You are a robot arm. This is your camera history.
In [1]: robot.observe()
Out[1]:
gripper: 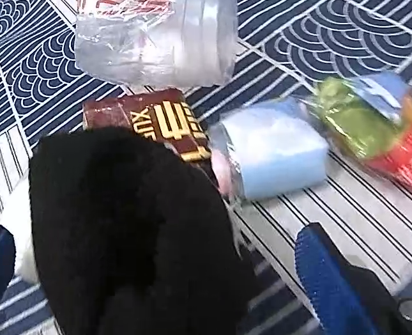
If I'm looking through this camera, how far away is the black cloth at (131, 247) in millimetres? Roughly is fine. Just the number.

96

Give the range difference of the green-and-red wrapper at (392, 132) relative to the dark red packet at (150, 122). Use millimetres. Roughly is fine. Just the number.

-34

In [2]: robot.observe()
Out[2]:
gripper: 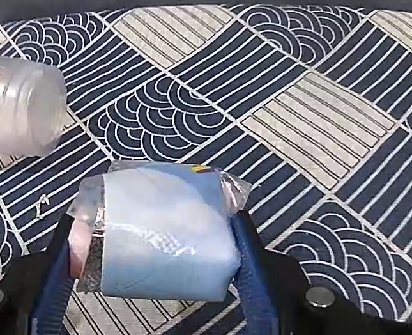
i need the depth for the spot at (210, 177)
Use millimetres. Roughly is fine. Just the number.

129

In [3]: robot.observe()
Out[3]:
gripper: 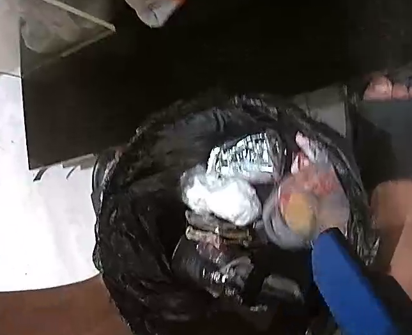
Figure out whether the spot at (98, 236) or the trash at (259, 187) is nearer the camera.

spot at (98, 236)

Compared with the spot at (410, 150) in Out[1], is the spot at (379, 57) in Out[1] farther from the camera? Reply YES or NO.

YES

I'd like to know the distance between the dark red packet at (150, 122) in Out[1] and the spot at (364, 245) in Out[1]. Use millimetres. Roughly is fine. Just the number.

110

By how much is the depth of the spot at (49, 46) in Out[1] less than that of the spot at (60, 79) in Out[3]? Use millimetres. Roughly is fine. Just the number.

222

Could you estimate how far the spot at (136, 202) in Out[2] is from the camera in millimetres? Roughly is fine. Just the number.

113

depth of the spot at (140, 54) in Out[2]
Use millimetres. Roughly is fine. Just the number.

293

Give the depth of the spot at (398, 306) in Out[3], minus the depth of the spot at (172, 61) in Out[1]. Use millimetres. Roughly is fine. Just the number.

-103

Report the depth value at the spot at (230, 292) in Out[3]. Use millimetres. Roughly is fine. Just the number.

410

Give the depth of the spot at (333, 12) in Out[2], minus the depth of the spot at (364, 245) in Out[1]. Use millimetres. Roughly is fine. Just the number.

141

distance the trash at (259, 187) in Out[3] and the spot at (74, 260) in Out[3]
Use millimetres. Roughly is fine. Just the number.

340

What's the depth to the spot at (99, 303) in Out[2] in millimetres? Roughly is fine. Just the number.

180

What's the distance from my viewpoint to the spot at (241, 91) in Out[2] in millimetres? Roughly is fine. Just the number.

257

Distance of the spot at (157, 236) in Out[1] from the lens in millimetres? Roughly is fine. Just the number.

97

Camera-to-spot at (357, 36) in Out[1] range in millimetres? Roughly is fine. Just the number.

206

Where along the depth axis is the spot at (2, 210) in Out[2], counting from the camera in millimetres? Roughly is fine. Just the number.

218

